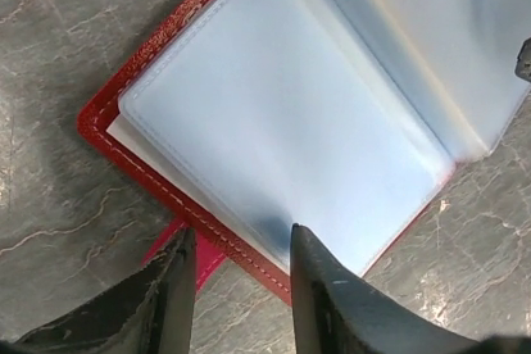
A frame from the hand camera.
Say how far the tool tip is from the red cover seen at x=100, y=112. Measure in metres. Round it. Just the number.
0.05
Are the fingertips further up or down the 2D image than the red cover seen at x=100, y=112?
down
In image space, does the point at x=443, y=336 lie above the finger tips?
no
